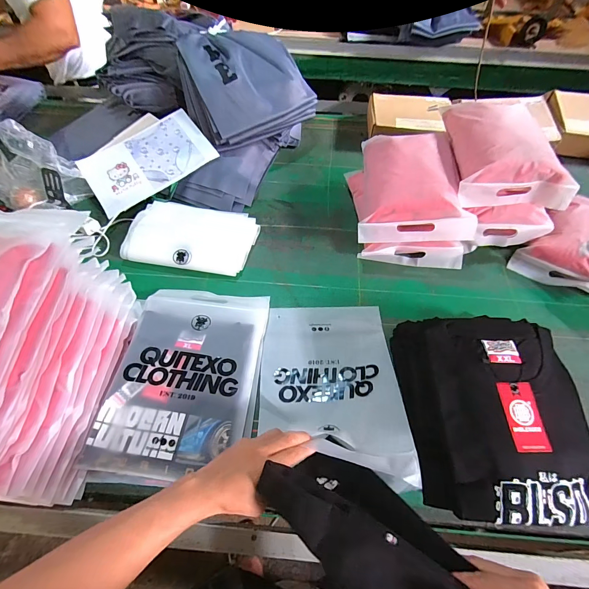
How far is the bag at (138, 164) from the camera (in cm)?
85.4
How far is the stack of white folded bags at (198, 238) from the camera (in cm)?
74.8
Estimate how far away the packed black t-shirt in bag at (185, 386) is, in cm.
56.9
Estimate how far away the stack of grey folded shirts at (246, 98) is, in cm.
86.5
